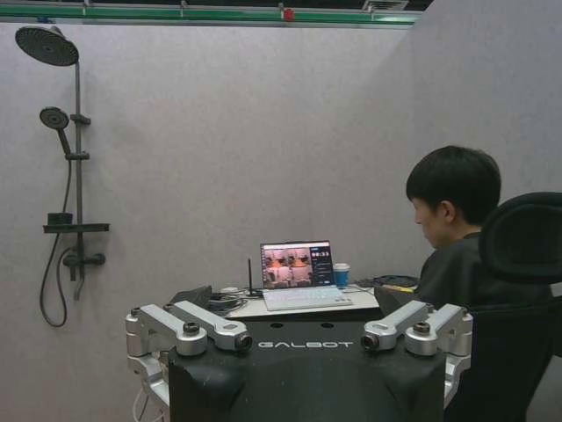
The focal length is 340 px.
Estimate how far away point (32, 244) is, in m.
1.739
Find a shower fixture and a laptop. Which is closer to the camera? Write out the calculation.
Shower fixture: pixel (46, 44), depth ≈ 142.4 cm
Laptop: pixel (297, 272), depth ≈ 164.5 cm
Comparison: 142.4 < 164.5
Closer to the camera: shower fixture
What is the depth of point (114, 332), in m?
1.762
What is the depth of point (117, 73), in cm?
181.3
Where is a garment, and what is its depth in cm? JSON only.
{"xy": [455, 277], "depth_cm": 69.4}
